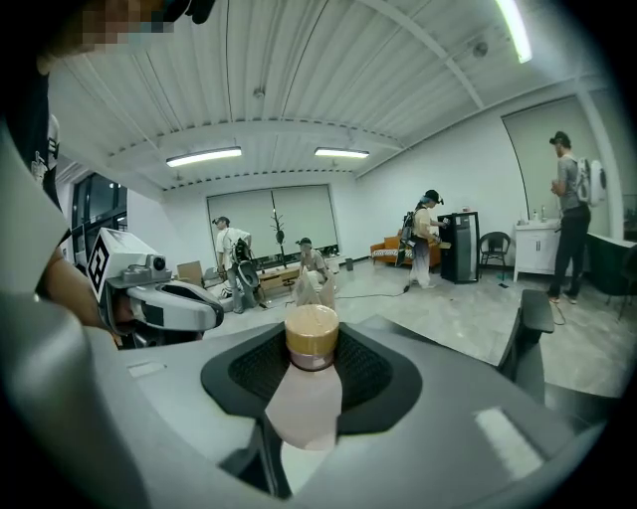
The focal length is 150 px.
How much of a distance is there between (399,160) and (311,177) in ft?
7.934

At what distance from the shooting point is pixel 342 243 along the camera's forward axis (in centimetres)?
453.5

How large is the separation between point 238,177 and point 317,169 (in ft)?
7.035

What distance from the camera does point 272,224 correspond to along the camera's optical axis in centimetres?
392.7

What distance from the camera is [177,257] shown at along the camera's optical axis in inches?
115.72

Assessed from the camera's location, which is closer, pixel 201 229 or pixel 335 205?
pixel 201 229

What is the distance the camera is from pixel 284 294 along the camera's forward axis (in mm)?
2916

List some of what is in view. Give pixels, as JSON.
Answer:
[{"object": "bottle", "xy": [312, 337]}]

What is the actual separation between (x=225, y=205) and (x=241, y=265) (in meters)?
2.171

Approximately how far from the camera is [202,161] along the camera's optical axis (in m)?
2.198

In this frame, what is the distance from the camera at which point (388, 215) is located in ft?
12.682

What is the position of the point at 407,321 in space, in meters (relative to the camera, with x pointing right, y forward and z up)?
(0.954, 1.377, -0.760)

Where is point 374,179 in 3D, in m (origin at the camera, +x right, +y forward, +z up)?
(1.656, 4.000, 2.072)

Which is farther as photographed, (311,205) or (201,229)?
(311,205)

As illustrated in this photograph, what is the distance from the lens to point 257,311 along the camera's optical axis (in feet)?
7.479

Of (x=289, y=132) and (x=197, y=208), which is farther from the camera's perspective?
(x=197, y=208)

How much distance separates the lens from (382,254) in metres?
3.488

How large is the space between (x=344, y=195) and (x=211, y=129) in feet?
12.493
